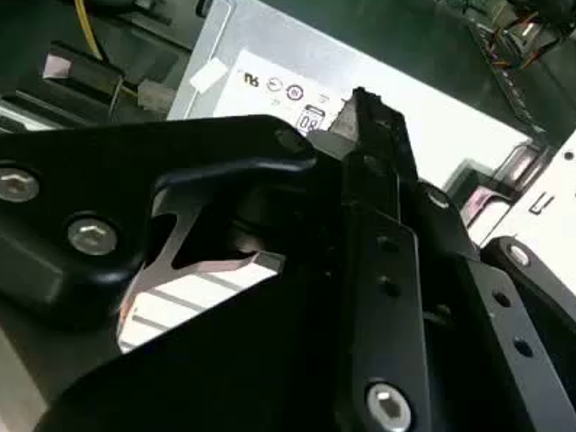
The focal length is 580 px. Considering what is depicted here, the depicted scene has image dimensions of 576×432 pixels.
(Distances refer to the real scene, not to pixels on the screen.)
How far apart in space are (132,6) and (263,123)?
0.923 feet

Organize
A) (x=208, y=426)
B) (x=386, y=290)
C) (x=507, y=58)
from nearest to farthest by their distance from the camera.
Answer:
(x=208, y=426) < (x=386, y=290) < (x=507, y=58)

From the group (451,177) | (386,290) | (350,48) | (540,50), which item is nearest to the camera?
(386,290)

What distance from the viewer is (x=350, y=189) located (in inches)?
4.28

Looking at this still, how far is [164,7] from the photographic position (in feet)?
1.171

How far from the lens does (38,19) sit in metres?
0.307

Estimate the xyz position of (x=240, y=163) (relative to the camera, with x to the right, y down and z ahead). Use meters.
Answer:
(-0.008, -0.010, 0.103)

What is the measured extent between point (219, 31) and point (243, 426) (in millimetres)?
167

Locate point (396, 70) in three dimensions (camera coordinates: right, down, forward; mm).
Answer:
(41, -54, 209)

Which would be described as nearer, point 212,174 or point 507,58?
point 212,174

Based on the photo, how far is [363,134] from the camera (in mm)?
137

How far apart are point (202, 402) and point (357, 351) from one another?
19 millimetres

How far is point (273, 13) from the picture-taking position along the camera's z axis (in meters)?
0.201

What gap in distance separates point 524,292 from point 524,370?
1.31 inches

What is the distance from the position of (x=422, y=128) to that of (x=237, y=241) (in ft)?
0.422

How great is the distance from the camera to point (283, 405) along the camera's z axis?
72 millimetres

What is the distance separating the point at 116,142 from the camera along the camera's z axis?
0.094m

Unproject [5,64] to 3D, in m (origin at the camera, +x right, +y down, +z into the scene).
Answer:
(-0.124, -0.067, 0.254)

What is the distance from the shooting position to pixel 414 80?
0.210 meters

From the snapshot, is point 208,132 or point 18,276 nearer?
point 18,276

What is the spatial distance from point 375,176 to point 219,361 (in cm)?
5.7

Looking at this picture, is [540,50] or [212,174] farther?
[540,50]

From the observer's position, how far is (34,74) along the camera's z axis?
0.229 metres
